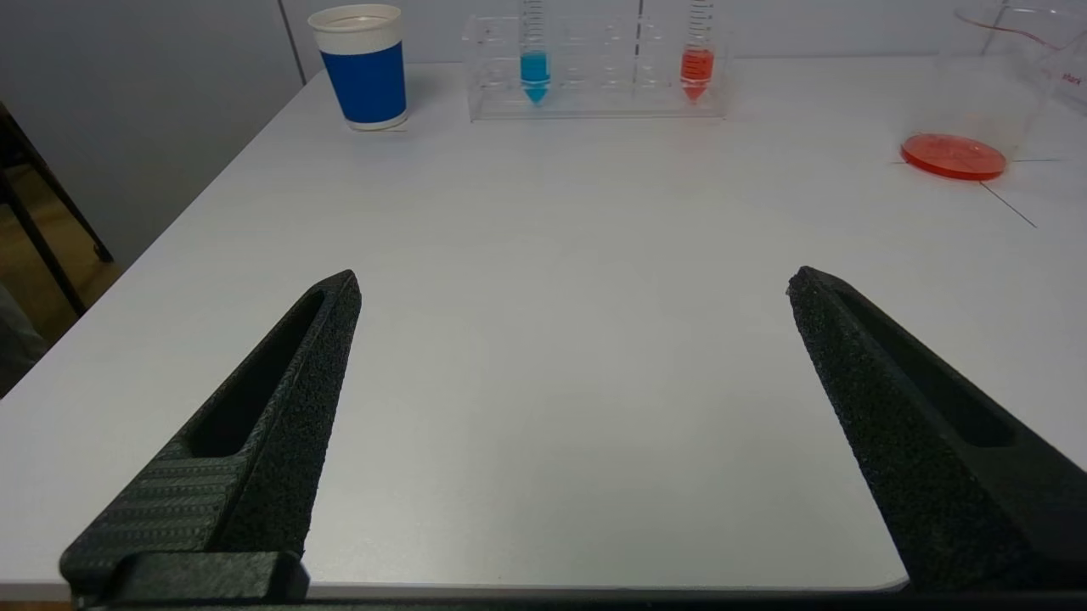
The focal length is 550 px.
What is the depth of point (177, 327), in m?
0.312
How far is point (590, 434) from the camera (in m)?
0.250
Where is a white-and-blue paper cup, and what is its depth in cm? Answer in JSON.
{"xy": [357, 30], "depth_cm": 44.2}
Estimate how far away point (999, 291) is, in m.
0.320
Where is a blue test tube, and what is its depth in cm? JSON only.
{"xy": [541, 66], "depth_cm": 49.6}
